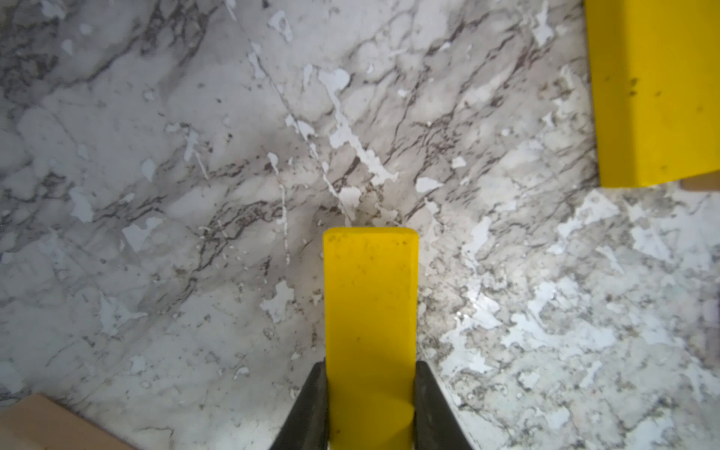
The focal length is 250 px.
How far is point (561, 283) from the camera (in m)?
0.101
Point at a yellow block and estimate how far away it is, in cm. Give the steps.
Location: (386, 378)
Edges: (325, 338), (415, 338)
Span in the image = 415 - 325 = 90 px
Real span: about 2.7 cm
Depth = focal length * real span / span in the image = 250 * 2.7 / 90 = 7.5 cm
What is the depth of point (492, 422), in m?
0.110
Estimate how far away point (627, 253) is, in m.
0.099
